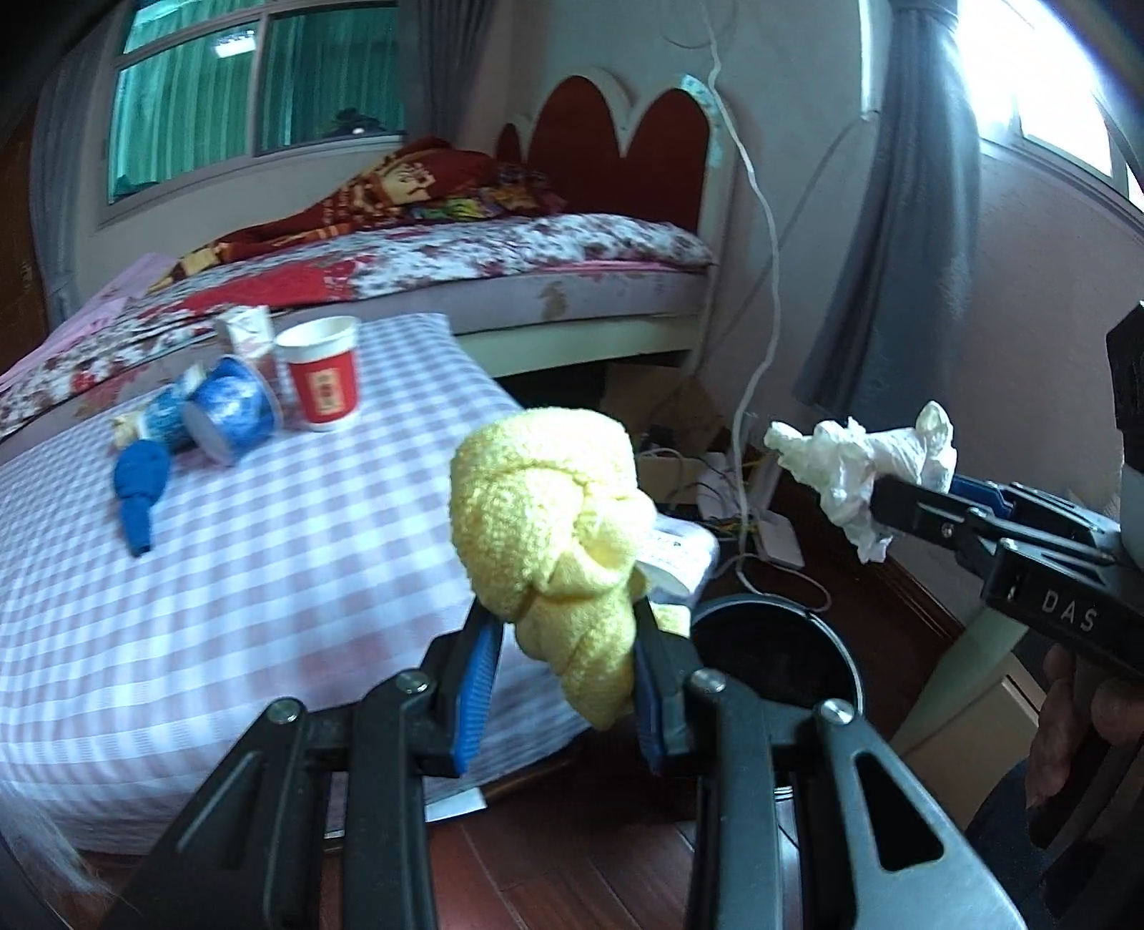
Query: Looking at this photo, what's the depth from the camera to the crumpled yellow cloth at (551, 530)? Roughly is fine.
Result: about 4 in
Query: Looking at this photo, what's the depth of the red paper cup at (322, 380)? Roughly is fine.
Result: about 12 in
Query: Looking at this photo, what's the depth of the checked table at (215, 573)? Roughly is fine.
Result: about 8 in
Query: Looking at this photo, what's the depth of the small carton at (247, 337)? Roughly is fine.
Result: about 11 in
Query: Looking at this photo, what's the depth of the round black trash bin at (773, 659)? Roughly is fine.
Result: about 19 in
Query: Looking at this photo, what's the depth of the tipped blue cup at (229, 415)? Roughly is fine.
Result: about 10 in
